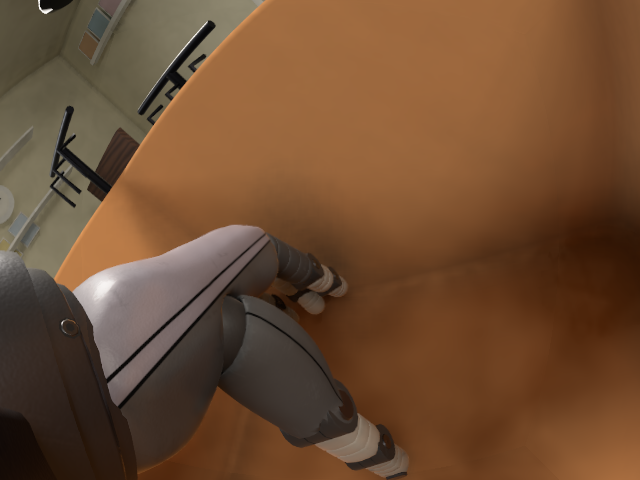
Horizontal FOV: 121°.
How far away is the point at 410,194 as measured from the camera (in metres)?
0.153

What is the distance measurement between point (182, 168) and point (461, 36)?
0.571 feet

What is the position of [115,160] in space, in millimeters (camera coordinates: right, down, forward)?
(-1593, -619, 1941)

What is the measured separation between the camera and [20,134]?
199.6cm

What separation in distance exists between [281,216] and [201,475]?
21.5 centimetres

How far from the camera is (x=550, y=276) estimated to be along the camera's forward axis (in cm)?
13.8

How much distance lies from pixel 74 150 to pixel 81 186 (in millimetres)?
463

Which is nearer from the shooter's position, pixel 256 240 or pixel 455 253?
pixel 256 240

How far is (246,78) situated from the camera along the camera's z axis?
0.126 metres

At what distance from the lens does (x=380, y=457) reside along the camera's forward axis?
9.4cm

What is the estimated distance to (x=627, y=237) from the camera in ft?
0.359

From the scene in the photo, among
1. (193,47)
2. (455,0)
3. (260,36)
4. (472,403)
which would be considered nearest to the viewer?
(455,0)

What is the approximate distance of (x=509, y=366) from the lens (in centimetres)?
12.9

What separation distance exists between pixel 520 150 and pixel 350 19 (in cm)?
9.4

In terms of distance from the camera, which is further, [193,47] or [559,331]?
[193,47]

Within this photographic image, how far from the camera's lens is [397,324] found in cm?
19.3

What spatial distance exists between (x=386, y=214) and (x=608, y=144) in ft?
0.423

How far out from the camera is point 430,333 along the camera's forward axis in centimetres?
17.3

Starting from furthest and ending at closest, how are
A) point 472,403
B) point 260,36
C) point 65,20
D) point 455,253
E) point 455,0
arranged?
point 65,20
point 455,253
point 472,403
point 260,36
point 455,0

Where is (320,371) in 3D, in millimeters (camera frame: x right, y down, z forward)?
(0, 38, 83)

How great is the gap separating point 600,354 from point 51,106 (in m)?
4.294

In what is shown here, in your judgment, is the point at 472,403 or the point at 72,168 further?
the point at 72,168

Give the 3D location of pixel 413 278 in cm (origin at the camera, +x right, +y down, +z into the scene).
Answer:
(6.4, 2.7, 20.2)
